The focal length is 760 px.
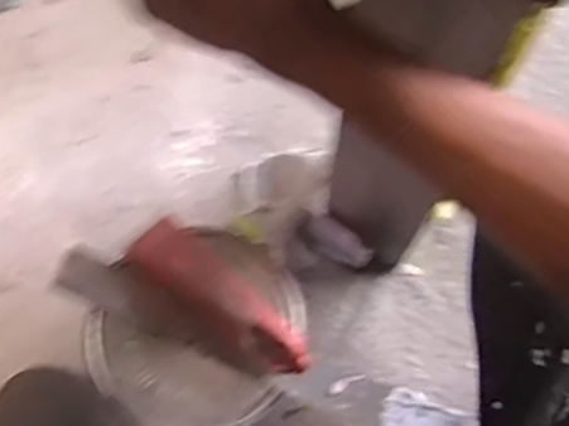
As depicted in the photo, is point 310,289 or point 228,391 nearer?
point 228,391

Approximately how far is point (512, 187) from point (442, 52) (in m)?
0.08

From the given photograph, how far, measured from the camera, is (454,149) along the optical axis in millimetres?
369

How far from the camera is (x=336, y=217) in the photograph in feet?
2.52

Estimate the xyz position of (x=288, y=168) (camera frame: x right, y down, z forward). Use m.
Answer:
(0.004, -0.050, 0.852)

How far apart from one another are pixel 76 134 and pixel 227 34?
1.847ft

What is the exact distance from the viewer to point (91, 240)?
2.739 feet

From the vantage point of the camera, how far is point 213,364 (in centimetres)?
58.5

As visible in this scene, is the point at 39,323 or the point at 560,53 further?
the point at 560,53

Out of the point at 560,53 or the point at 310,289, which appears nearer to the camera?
the point at 310,289

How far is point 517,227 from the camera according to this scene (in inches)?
14.87

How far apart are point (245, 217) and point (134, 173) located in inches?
5.33

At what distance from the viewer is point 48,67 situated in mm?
881

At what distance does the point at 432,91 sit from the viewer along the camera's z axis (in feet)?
1.20

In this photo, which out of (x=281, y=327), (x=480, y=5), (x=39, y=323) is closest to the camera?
(x=480, y=5)

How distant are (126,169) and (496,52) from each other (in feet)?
1.85

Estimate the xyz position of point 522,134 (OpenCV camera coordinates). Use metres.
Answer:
(0.116, -0.038, 0.368)

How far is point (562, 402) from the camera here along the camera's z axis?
529mm

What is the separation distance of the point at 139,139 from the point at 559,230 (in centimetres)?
59.1

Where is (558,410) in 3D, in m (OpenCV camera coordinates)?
(0.193, 0.139, 0.530)

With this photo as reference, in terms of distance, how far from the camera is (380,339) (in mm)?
814

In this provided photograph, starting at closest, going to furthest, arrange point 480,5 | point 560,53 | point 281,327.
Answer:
point 480,5, point 281,327, point 560,53

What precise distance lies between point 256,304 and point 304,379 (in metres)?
0.07
